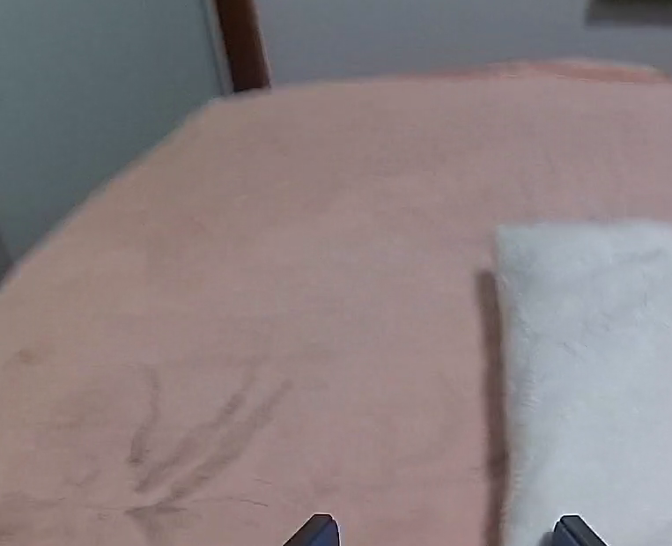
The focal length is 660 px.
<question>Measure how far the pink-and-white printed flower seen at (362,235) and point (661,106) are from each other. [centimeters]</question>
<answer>not in the image</answer>
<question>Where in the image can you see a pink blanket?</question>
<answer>(300,277)</answer>
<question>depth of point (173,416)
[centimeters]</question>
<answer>24.7</answer>
